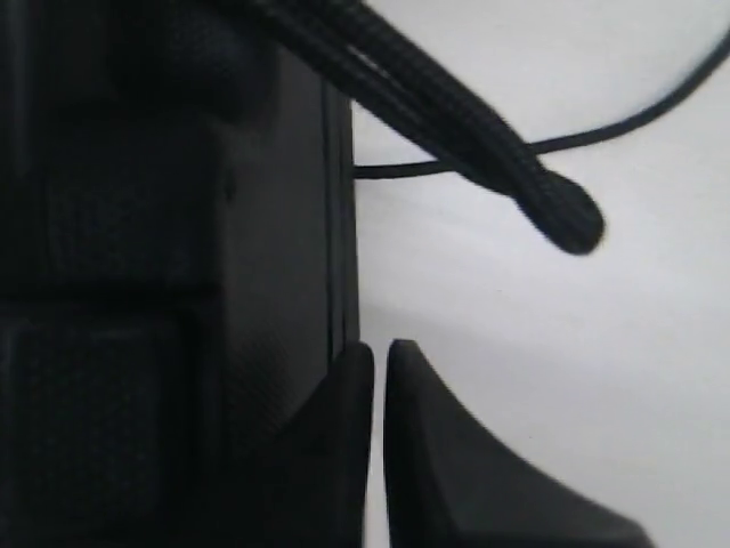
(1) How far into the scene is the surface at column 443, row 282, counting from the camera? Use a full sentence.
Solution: In camera coordinates, the surface at column 443, row 282 has a depth of 30.4 cm.
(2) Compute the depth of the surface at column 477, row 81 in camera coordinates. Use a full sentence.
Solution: The range from the camera to the surface at column 477, row 81 is 29.8 cm.
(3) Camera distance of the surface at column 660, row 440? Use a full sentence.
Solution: From the viewpoint of this photo, the surface at column 660, row 440 is 32.0 cm away.
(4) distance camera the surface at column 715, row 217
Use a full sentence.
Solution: Judging by eye, the surface at column 715, row 217 is 31.4 cm from the camera.
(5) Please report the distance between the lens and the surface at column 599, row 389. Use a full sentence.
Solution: Relative to the camera, the surface at column 599, row 389 sits at a depth of 31.4 cm.
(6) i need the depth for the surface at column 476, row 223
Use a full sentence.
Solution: The range from the camera to the surface at column 476, row 223 is 30.5 cm.
